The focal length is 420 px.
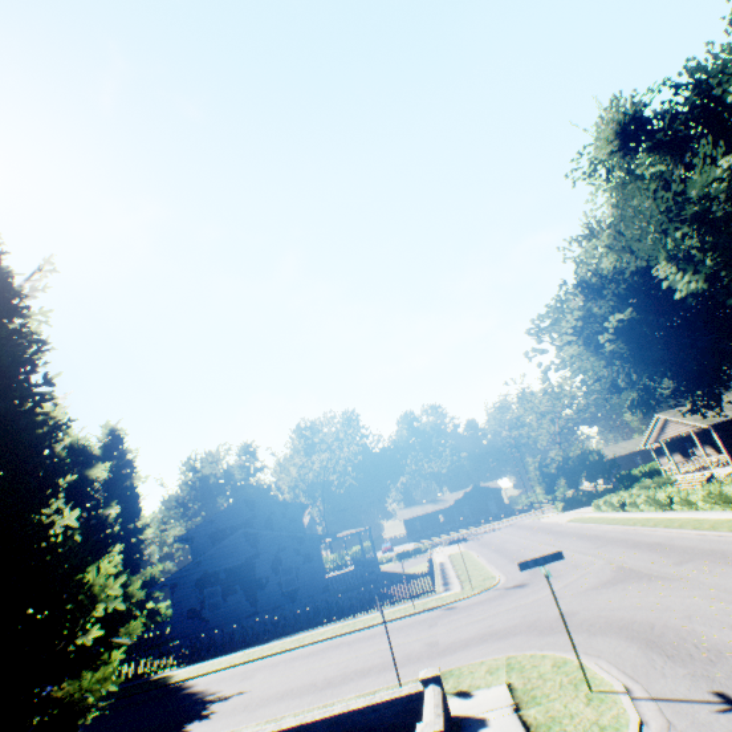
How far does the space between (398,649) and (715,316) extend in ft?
68.7

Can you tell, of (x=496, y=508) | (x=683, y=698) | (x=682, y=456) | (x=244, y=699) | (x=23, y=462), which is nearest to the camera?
(x=683, y=698)

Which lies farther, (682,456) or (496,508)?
(496,508)

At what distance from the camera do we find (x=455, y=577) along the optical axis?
2637 cm

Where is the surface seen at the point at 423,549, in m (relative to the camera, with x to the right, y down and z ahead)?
(7.24, 22.69, 52.84)

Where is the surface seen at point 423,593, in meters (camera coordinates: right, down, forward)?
(3.21, 12.47, 23.47)

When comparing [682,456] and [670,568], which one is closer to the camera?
[670,568]

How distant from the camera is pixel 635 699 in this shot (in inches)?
306

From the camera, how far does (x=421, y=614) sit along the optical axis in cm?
1971

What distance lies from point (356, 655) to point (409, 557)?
37.6 metres

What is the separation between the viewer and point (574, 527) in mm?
34284

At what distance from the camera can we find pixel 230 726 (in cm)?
1271

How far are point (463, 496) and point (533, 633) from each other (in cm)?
7025

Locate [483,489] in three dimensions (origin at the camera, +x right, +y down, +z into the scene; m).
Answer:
(22.12, 23.12, 79.65)

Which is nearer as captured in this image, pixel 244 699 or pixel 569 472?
pixel 244 699

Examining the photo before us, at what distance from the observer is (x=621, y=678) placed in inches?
344

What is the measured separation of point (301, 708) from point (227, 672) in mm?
9829

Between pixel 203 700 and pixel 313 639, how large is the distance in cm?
572

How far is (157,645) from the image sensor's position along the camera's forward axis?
3809 cm

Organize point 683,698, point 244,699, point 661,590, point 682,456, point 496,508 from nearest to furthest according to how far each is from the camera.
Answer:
point 683,698, point 661,590, point 244,699, point 682,456, point 496,508

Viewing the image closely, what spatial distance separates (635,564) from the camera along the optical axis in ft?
56.4

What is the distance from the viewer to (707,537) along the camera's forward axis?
714 inches

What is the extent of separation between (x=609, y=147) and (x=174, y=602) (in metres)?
38.0
